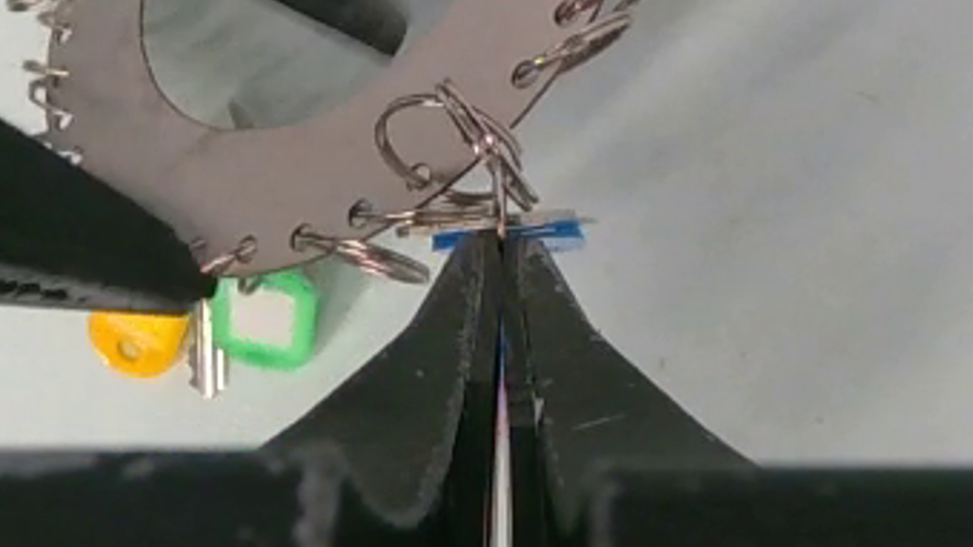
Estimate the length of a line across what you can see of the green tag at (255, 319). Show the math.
Physical size ≈ 2.3 cm
Edges: (213, 319), (316, 319)
Apparent size = 316 - 213 = 103 px
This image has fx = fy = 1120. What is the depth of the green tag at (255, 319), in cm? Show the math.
Depth = focal length · physical size / apparent size = 1120 · 2.3 / 103 = 25.0 cm
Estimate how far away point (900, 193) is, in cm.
24.4
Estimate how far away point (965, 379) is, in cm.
24.3
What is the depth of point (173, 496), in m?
0.034
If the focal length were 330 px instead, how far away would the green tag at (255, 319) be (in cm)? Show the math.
Depth = focal length · physical size / apparent size = 330 · 2.3 / 103 = 7.4 cm
